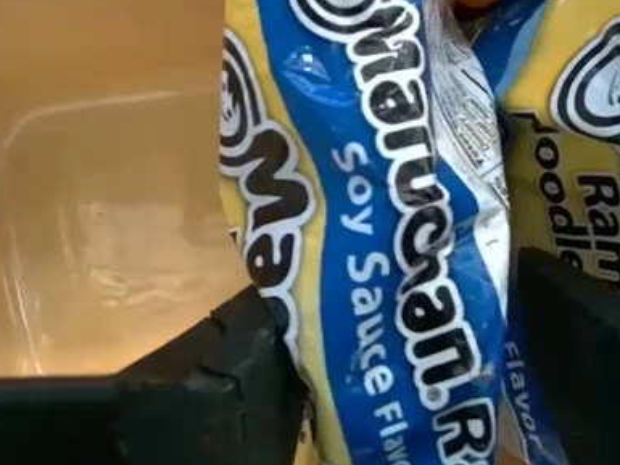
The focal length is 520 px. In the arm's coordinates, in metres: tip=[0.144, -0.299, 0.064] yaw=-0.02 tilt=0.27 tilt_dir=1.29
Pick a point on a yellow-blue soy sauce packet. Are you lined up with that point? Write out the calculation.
Yellow-blue soy sauce packet: at (364, 166)
Where the gripper would land: (424, 269)
Gap right in the image ≈ -0.014 m
Gap up in the image ≈ 0.024 m
Image right, in the arm's axes = (cos(yaw), sin(yaw)) = (cos(-0.02), sin(-0.02)) = (1.000, -0.020)
Image up, in the arm's axes = (-sin(yaw), cos(yaw)) = (0.020, 1.000)
Move = gap right × image right + gap up × image up = -0.014 × (1.000, -0.020) + 0.024 × (0.020, 1.000) = (-0.014, 0.024) m
New position = tip + move = (0.144, -0.299) + (-0.014, 0.024) = (0.130, -0.275) m
Distance to move = √((-0.014)² + 0.024²) = 0.028 m
Lined up (within 0.02 m)? 0.028 ≥ 0.02, so no
